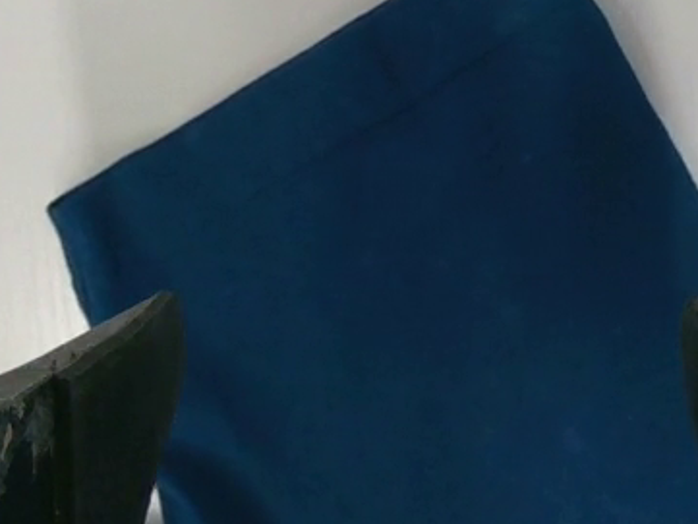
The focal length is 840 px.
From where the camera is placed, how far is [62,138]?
246 mm

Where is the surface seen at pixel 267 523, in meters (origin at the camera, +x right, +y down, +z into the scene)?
(-0.022, 0.073, 0.246)

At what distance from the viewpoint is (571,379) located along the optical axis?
0.216 m

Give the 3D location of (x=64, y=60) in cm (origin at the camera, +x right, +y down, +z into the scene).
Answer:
(-7.9, -5.7, 24.2)

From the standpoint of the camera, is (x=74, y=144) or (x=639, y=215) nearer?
(x=639, y=215)

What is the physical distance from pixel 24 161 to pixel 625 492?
0.191 metres

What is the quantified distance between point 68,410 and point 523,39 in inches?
5.62

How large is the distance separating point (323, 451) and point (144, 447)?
0.107 metres

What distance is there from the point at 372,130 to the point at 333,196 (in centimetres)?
2.0

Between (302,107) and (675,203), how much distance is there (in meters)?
0.100

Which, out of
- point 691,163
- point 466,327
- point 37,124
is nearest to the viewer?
point 691,163

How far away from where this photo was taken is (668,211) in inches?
7.96

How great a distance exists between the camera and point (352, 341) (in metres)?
0.230

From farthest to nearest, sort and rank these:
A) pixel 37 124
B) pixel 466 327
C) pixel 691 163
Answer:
pixel 37 124 → pixel 466 327 → pixel 691 163

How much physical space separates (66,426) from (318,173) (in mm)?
125

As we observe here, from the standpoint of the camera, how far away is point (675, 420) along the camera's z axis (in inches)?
8.30

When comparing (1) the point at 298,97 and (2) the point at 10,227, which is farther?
(2) the point at 10,227

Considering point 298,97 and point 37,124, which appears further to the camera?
point 37,124

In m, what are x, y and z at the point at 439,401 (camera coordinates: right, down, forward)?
(0.025, 0.037, 0.227)

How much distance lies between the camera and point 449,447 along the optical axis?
0.749ft

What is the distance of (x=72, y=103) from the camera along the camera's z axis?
24.3 cm

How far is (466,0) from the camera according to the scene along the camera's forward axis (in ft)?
0.677

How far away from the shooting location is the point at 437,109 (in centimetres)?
21.3
